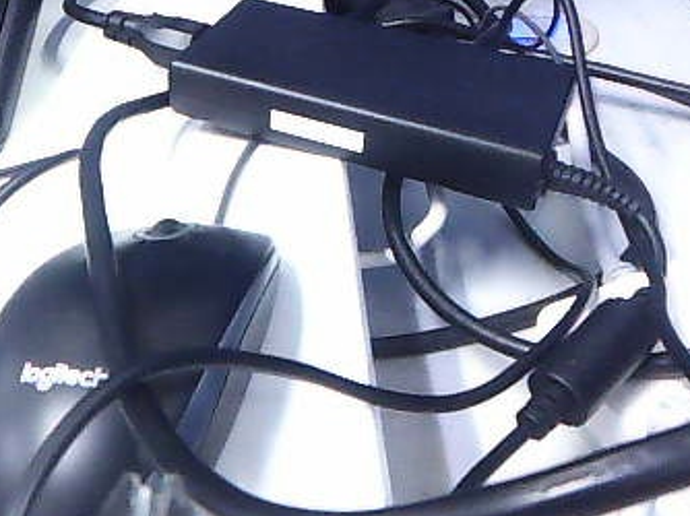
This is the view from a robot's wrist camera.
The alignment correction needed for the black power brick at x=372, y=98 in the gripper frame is 2.0 inches to the right and 2.9 inches down.
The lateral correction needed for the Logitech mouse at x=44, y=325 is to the left.
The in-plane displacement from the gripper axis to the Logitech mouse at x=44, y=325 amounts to 1.5 inches to the left and 2.7 inches down.
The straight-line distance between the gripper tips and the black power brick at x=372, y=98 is 8.9 inches.
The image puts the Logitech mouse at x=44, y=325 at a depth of 8.4 inches.
